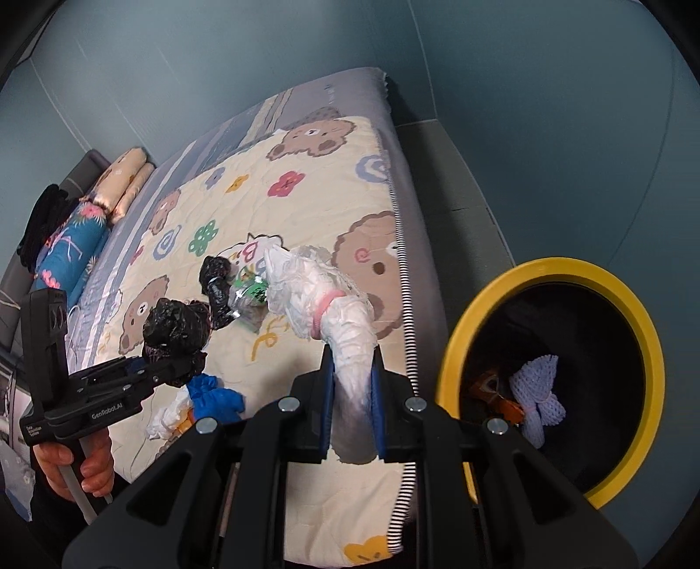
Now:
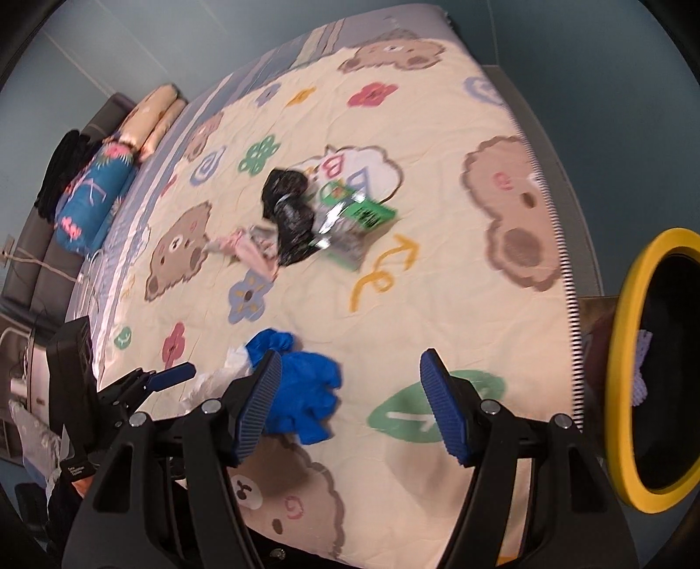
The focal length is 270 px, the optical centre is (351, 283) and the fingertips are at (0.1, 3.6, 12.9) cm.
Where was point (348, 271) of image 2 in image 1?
[251, 333]
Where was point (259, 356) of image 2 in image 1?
[194, 391]
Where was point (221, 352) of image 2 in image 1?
[174, 390]
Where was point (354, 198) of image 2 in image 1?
[256, 279]
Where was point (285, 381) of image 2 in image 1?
[208, 406]
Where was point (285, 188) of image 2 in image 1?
[213, 272]
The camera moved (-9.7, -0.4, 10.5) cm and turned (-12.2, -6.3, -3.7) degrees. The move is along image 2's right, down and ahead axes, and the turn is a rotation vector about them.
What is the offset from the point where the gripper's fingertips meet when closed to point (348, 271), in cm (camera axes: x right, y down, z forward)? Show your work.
In image 1: (251, 333)
Lens distortion: too large to triangulate
Estimated depth ≈ 26.5 cm
Right of the camera = (x - centre x) · depth / focal length = (348 - 351) · 26.5 / 270 = -0.3 cm
Down from the camera = (y - centre y) · depth / focal length = (271 - 283) · 26.5 / 270 = -1.2 cm
From the fingertips = (right, down, depth) - fingertips = (-0.3, -1.2, 26.5) - (0.1, 3.6, 12.9) = (-0.4, -4.8, 13.6) cm
Between the fingers? no
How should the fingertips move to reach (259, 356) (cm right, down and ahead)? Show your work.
In image 1: (194, 391)
Lens distortion: too large to triangulate
Estimated depth ≈ 23.7 cm
Right of the camera ≈ -8.7 cm
Down from the camera ≈ 6.8 cm
From the fingertips = (right, down, depth) - fingertips = (-8.7, 6.8, 23.7) - (0.1, 3.6, 12.9) = (-8.8, 3.2, 10.8) cm
Between the fingers? no
